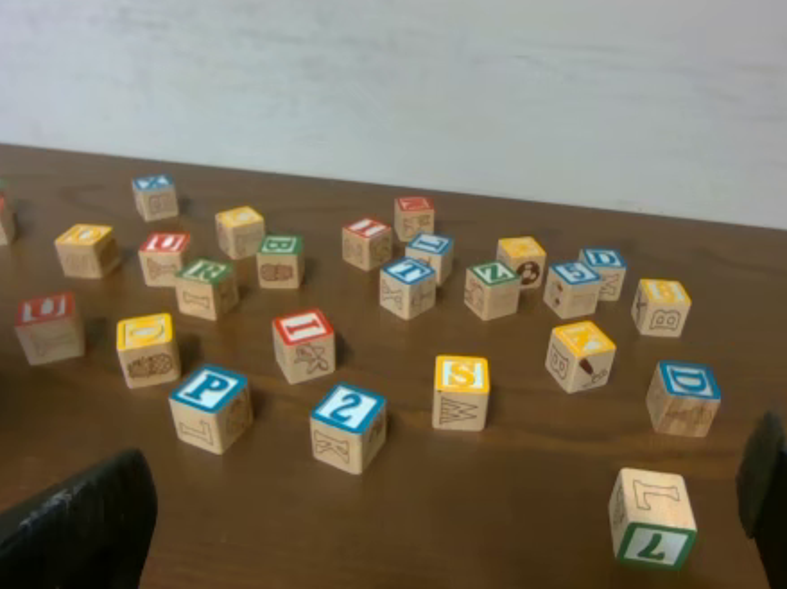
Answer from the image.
- If your gaze crosses the photo side to side and lands on the cube at pixel (649, 505) later than the yellow block at pixel (144, 330), which edge is it heading toward, right or left?
= right
- If each half of the frame held a separate inventory, which half's inventory, left or right, would contain the cube at pixel (649, 505)?
= right
